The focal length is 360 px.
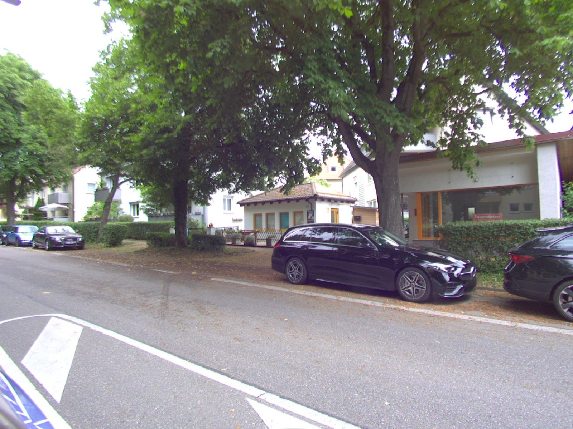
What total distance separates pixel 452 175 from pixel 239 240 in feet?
40.3

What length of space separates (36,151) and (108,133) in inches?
878

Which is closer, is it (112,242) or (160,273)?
(160,273)

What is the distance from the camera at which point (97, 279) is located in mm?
9513

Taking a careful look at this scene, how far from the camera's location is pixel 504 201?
1687 cm

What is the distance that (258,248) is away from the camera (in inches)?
778

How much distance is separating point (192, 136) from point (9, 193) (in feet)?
97.9

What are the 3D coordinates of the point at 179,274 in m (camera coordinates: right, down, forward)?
(-3.01, 1.64, 10.14)

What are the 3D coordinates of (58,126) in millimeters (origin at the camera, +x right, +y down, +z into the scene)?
(-9700, -3644, 15453)

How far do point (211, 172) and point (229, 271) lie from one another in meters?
9.16

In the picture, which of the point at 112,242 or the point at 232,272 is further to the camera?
the point at 112,242

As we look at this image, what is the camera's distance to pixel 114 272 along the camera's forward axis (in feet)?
35.4

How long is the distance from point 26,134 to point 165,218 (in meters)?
15.6

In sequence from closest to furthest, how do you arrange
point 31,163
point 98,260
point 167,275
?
point 167,275, point 98,260, point 31,163

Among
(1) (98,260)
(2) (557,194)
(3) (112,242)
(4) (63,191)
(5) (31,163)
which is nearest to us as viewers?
(2) (557,194)

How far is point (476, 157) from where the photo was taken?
9.07m

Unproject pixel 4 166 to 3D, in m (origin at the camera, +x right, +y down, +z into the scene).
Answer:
(-24.41, -4.04, 31.64)

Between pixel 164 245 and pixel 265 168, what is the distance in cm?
658

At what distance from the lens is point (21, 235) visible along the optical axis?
24280 millimetres

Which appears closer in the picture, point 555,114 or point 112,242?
point 555,114

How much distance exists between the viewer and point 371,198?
97.7 feet

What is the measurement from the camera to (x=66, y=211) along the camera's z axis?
146 ft

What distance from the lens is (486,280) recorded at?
791 cm
